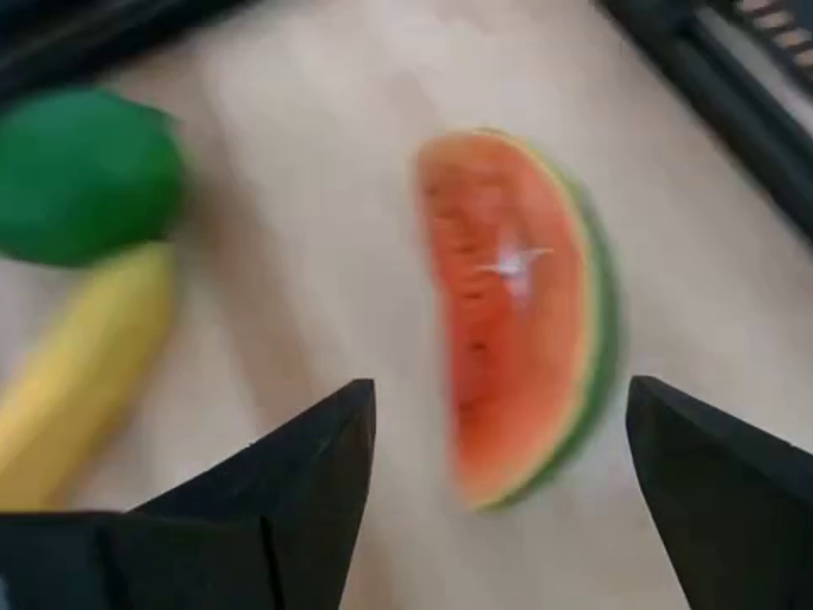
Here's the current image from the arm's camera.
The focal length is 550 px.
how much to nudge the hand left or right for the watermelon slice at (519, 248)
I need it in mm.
right 13 mm

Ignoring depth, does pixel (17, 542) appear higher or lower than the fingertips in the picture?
lower

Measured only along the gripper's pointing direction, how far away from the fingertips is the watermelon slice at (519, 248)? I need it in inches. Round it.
around 4 in

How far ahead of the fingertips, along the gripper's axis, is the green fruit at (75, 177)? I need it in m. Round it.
around 0.11 m

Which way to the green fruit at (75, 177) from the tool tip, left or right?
left

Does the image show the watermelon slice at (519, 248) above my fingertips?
yes

